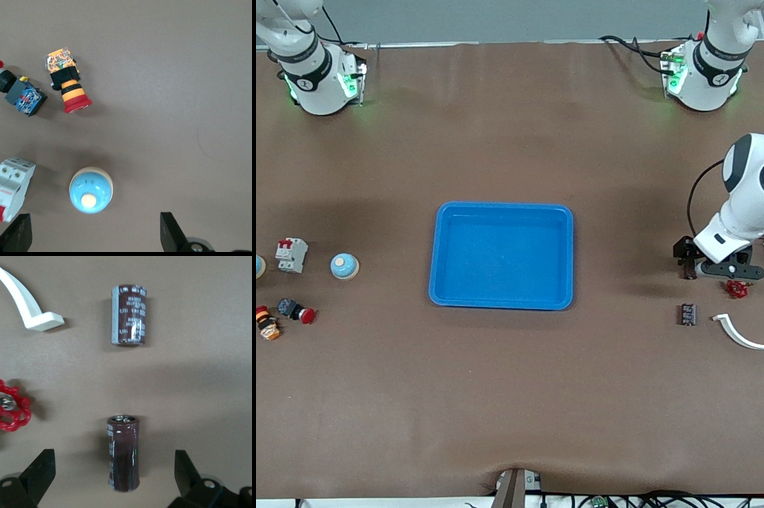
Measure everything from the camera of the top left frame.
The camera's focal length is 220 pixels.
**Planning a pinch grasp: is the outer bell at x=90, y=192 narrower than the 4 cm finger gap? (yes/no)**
No.

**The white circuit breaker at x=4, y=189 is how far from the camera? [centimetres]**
26.5 cm.

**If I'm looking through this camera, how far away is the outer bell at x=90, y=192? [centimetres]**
29.0 cm.

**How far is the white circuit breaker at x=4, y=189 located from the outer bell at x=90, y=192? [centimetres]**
10.7 cm.

